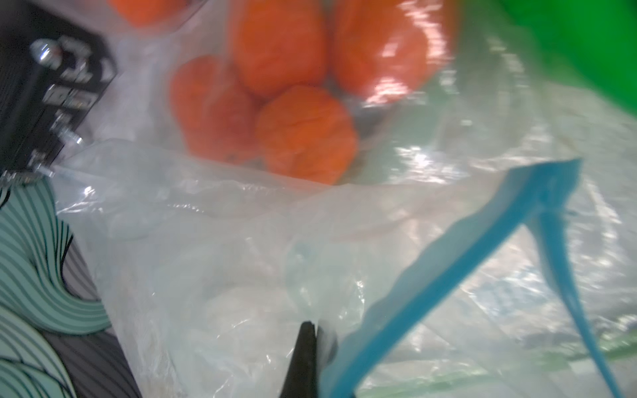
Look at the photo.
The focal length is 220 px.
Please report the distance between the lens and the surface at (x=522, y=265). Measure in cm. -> Approximately 15.7 centimeters.
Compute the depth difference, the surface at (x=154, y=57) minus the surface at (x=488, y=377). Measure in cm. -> By about 6.8 centimeters.
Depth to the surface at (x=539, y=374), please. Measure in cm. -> About 16.5 centimeters from the camera.
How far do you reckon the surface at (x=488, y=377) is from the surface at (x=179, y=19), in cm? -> Straight line: 40.2 centimeters.
